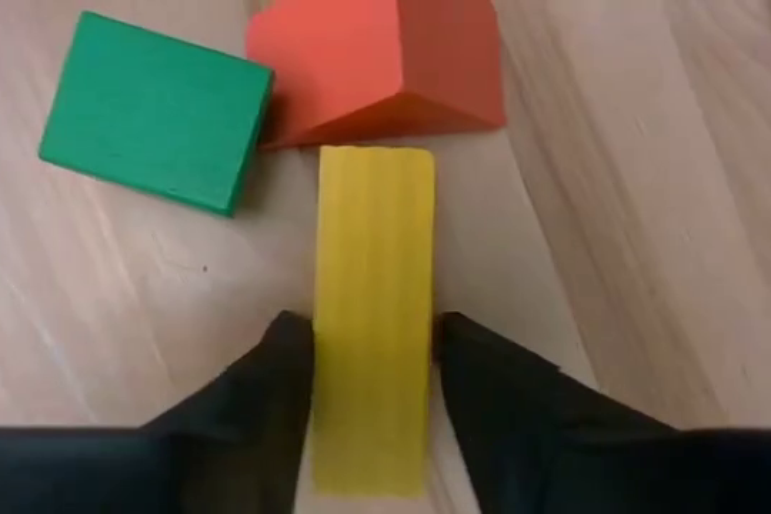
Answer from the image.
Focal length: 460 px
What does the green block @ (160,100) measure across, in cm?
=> I'd estimate 3.6 cm.
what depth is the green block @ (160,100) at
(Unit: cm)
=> I'd say 8.0 cm.
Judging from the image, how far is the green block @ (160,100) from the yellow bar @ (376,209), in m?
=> Close to 0.044 m.
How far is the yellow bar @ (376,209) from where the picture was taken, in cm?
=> It's roughly 9.2 cm from the lens.
